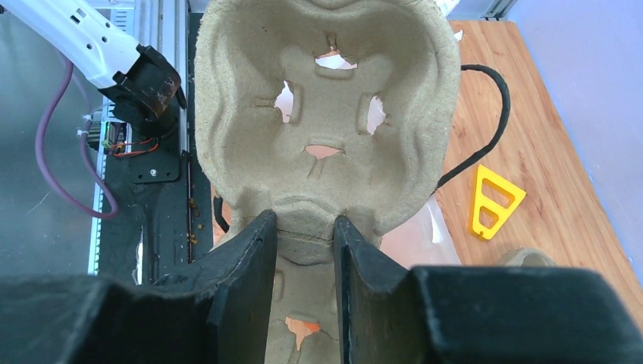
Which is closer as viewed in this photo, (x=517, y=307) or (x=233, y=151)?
(x=517, y=307)

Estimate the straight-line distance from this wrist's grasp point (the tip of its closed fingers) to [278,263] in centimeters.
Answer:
2.6

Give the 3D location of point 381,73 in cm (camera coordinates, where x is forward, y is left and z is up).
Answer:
(14.9, -2.9, 4.9)

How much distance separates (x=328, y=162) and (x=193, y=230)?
15.32 inches

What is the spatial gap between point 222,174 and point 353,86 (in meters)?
0.075

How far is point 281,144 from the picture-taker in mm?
167

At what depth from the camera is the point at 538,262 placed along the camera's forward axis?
0.469 meters

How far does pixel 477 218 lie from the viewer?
54.1cm

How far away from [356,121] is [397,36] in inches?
1.90

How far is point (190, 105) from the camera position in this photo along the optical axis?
565 millimetres

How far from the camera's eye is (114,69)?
37.2 cm

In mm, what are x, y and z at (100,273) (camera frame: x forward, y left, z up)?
(432, 292, -125)

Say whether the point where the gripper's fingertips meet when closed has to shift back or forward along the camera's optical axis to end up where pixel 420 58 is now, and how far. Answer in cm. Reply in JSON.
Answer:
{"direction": "back", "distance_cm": 2.6}

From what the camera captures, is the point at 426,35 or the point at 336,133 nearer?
the point at 426,35

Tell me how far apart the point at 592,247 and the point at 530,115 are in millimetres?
273

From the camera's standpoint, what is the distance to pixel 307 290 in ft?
0.528

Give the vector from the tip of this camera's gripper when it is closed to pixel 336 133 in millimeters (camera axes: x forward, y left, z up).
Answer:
(20, -15, 42)

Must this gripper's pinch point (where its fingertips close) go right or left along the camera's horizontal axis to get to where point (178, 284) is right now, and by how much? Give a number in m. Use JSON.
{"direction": "left", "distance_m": 0.024}

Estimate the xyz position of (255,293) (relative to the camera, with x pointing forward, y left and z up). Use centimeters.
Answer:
(9.8, 1.9, -3.4)

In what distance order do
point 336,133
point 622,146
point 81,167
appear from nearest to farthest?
point 336,133 < point 81,167 < point 622,146

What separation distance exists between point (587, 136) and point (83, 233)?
0.883 metres

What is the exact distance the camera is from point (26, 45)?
0.539 meters

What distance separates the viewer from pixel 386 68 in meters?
0.146

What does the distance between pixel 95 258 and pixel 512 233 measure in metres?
0.650

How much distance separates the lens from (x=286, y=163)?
0.162 meters

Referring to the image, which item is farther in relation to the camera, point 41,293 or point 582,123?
point 582,123

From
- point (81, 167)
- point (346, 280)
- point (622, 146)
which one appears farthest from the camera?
point (622, 146)
